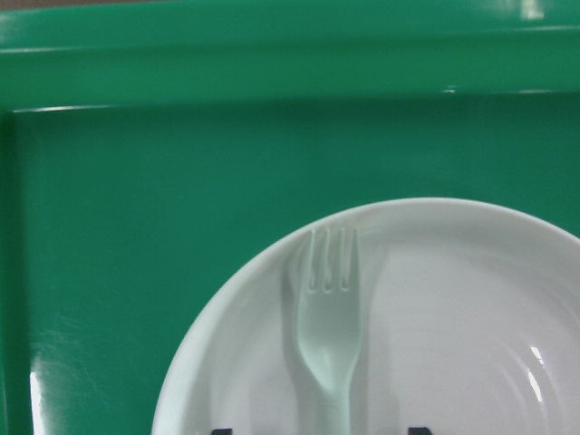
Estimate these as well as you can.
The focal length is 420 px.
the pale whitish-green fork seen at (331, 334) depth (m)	0.154
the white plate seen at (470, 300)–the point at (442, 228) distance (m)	0.030
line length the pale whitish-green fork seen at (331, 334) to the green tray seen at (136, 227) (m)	0.084
